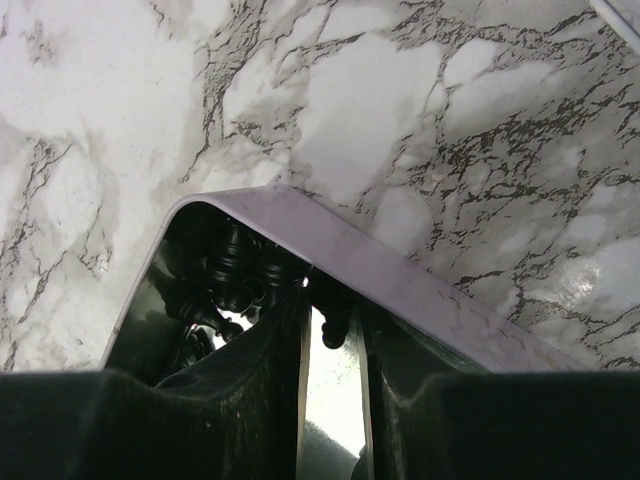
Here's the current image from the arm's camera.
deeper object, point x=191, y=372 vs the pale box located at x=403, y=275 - the pale box located at x=403, y=275
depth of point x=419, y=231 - 5.7 inches
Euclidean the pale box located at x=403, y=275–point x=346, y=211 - 1.3 inches
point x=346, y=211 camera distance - 5.9 inches
